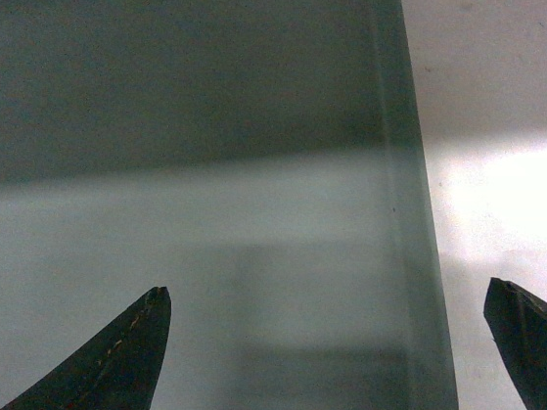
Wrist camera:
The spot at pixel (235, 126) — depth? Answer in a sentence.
Its depth is about 15.5 cm.
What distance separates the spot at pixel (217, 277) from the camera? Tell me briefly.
Maybe 13.1 cm.
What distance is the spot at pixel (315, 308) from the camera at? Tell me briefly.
12.0 cm.
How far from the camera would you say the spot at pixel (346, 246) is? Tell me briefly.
Roughly 12.6 cm.
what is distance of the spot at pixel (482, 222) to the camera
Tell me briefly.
12.4 cm, roughly.
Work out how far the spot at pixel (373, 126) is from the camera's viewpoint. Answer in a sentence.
I'd estimate 14.0 cm.
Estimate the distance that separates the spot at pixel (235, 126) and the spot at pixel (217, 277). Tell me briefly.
Straight line: 6.0 cm.
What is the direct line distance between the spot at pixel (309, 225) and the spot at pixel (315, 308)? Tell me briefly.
2.8 cm
